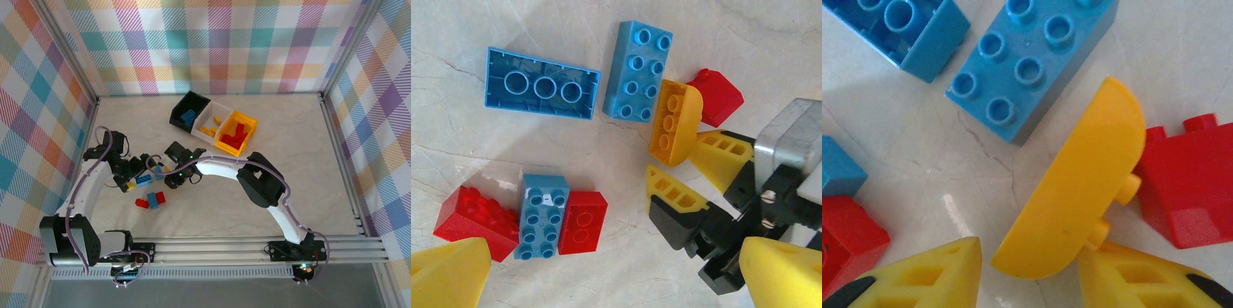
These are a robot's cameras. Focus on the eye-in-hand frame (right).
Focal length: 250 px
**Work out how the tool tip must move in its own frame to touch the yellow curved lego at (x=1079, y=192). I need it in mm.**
13 mm right, 33 mm up, 12 mm back.

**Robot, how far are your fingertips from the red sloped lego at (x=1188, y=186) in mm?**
56 mm.

